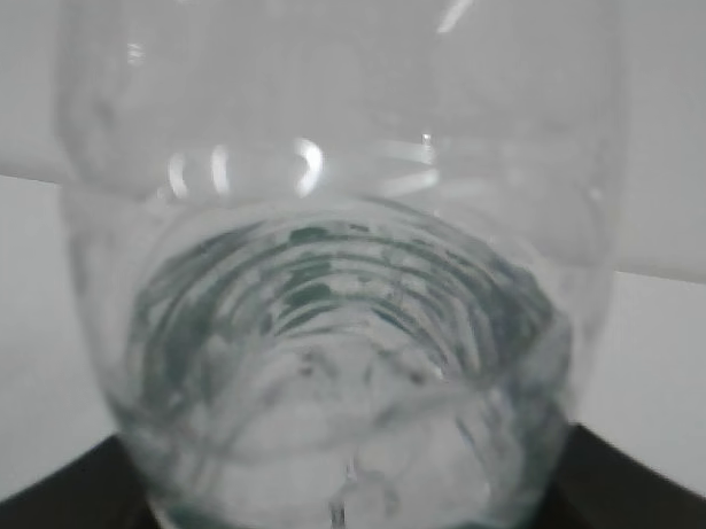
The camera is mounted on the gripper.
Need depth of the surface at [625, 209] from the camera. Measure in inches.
18.9 in

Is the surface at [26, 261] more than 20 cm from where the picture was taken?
yes

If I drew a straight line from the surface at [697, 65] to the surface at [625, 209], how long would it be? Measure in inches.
4.9 in

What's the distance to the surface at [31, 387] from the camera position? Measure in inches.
14.8 in

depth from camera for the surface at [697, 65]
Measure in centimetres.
40.5 cm

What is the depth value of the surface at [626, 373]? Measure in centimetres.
38.6 cm

